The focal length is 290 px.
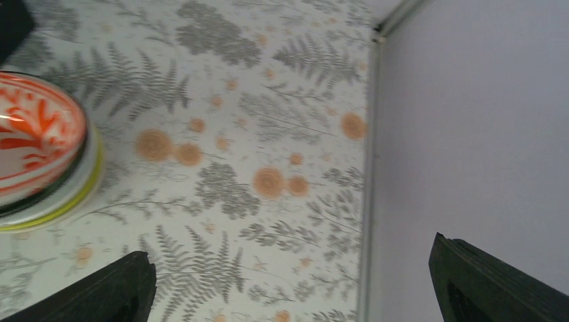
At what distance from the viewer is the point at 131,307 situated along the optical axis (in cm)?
8.3

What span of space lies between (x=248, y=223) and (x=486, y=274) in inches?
11.92

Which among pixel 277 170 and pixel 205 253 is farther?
pixel 277 170

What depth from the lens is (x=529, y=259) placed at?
0.270 m

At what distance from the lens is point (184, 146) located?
348 mm

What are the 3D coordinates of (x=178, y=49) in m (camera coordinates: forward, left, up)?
(0.379, 0.142, 0.150)

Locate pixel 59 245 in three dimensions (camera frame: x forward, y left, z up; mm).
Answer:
(276, 220, -80)

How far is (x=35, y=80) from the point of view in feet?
0.691

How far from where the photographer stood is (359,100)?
18.78 inches

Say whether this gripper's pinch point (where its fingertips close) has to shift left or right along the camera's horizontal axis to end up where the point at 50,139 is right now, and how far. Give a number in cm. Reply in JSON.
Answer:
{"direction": "left", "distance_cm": 18.2}

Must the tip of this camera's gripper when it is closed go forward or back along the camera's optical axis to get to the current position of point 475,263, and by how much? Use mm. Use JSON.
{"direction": "back", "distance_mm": 22}

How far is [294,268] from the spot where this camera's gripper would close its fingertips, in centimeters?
28.1

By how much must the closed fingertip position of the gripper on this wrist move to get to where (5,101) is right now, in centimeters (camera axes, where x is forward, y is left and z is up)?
(11.6, 20.9, 8.0)

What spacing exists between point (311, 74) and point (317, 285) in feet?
1.012

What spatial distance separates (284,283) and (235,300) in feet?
0.200

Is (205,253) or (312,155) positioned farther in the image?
(312,155)

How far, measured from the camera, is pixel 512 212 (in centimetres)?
29.2

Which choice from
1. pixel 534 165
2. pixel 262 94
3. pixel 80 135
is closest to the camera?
pixel 80 135

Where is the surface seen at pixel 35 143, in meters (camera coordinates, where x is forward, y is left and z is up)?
(0.217, 0.191, 0.015)

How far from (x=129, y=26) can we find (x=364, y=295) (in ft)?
1.529

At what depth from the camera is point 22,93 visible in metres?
0.211

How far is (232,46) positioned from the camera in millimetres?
413

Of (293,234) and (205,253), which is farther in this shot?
(293,234)

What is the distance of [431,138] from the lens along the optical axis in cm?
41.4

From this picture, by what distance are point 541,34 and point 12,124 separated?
0.505m

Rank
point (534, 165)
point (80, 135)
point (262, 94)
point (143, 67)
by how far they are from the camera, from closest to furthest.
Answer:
1. point (80, 135)
2. point (534, 165)
3. point (143, 67)
4. point (262, 94)

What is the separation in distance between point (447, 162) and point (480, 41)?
0.538ft
